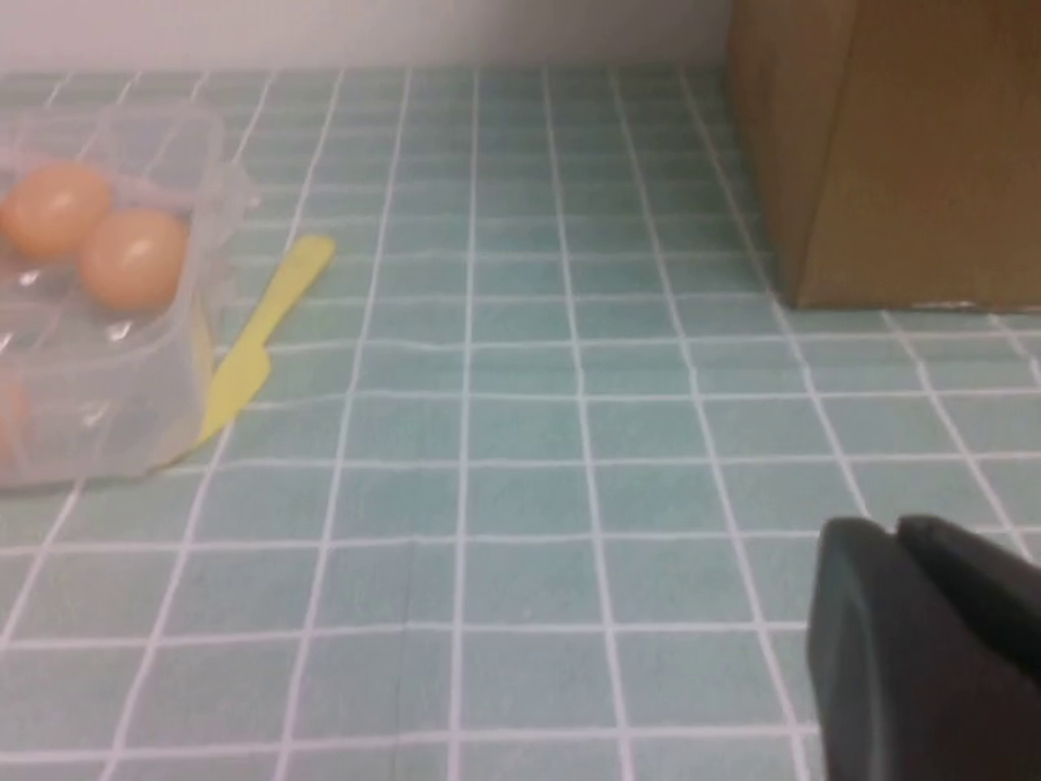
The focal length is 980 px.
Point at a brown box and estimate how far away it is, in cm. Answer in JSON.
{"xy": [890, 113], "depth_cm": 38.6}
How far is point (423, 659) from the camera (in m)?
0.300
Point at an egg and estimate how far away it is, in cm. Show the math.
Location: (132, 259)
Opposite edges: (119, 310), (144, 209)
Apparent size = √((144 − 119)² + (310 − 209)²) = 104 px
Real size ≈ 4.6 cm
Distance = focal length × real size / apparent size = 980 × 4.6 / 104 = 43.3 cm
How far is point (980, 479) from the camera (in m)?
0.359
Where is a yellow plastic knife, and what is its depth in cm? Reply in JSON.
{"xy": [244, 370], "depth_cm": 41.5}
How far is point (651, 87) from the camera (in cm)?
67.4
